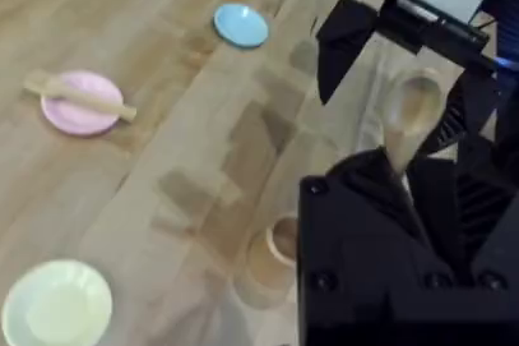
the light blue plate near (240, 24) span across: 8.0 cm.
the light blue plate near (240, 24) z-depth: 66.8 cm.
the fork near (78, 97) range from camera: 48.8 cm.
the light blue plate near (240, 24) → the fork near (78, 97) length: 26.2 cm.
